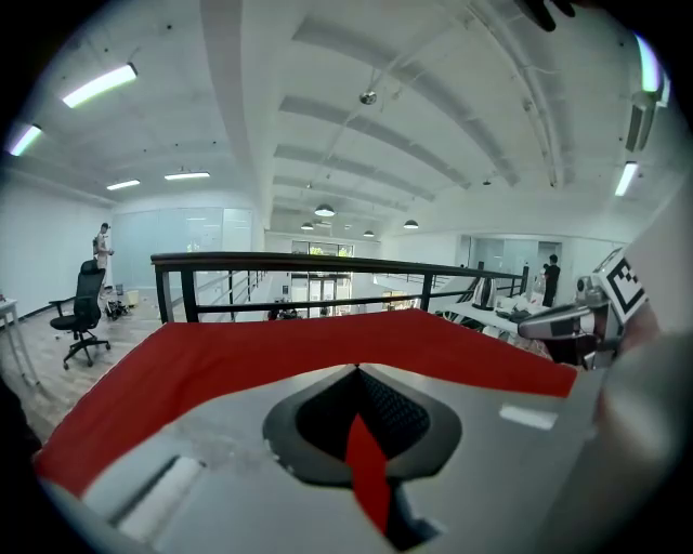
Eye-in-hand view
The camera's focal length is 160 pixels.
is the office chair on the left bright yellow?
no, it's black
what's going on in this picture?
it's a fisheye view from a robot or gripper camera over a surface with a red covering, with a bright, white-walled indoor space behind it and a couple of people in the background.
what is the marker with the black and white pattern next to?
a metallic gripper-like device
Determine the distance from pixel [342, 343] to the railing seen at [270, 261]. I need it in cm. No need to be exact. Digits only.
45
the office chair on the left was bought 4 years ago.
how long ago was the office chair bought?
the office chair was bought 4 years ago.
